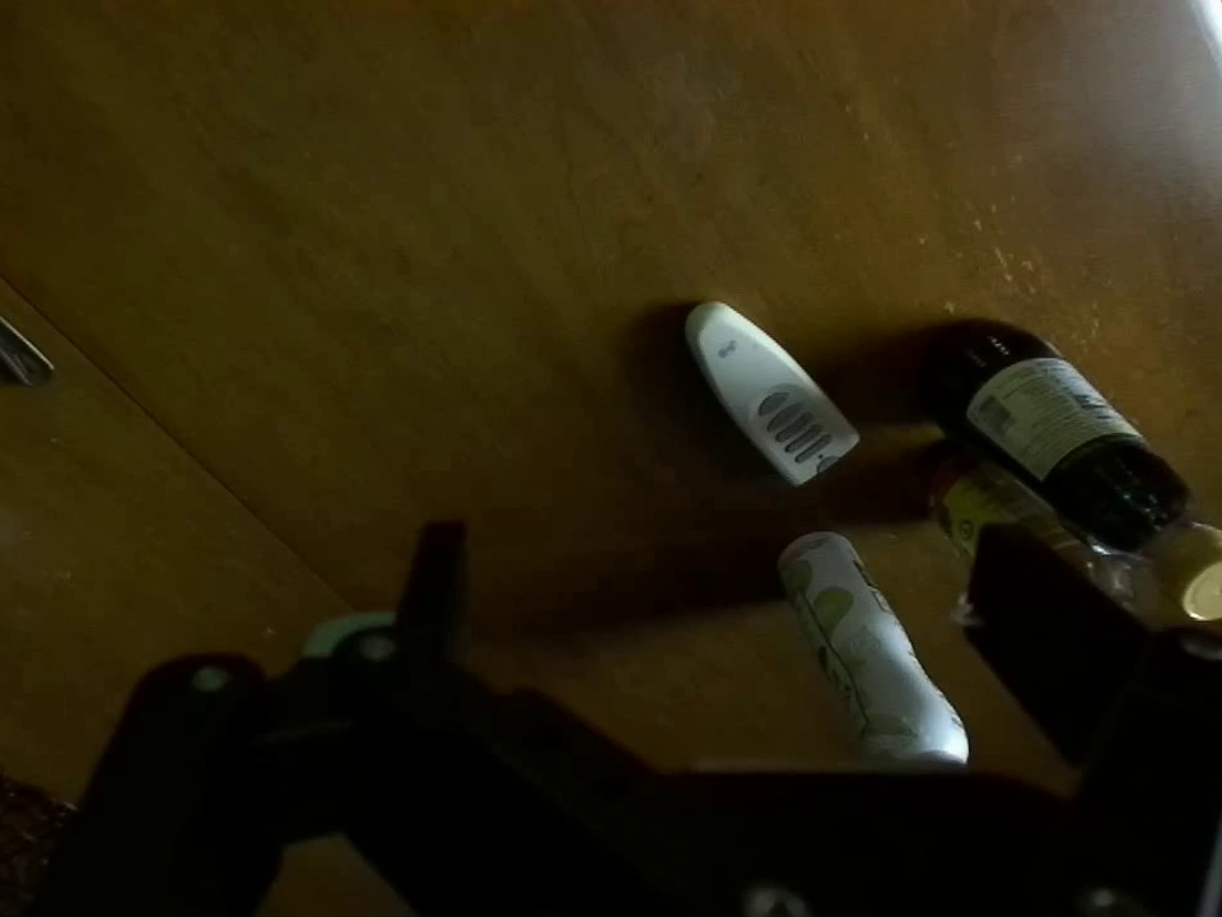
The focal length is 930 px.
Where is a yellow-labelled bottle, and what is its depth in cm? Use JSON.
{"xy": [971, 501], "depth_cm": 53.9}
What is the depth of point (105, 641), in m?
0.60
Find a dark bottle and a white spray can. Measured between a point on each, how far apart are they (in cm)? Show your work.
Dark bottle: pixel (1054, 427), depth: about 45.3 cm
White spray can: pixel (870, 650), depth: about 52.5 cm
Gap across the image: about 13.8 cm
Depth gap = 52.5 - 45.3 = 7.2 cm
Distance = sqrt(gap across the image^2 + depth gap^2) = sqrt(13.8^2 + 7.2^2) = 15.6 cm
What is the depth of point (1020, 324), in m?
0.55
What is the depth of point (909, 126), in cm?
48.7
